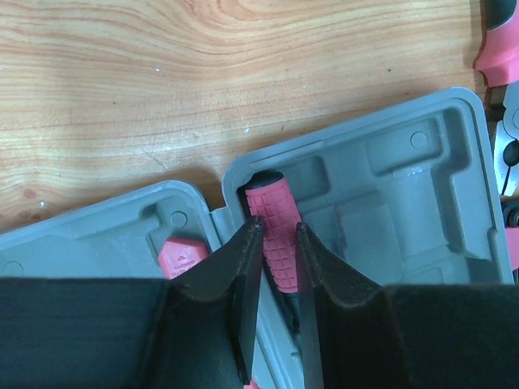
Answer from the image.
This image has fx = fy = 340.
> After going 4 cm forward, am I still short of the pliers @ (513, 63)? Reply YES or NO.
YES
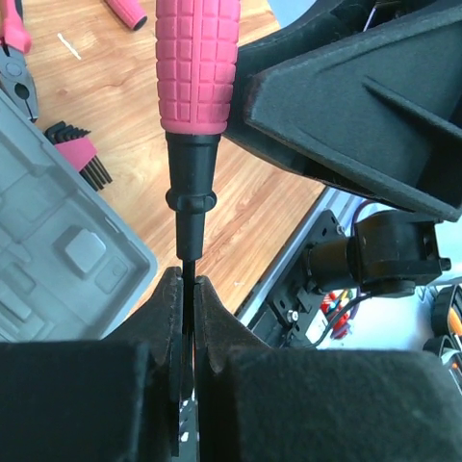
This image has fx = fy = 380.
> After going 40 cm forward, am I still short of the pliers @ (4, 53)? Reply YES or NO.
NO
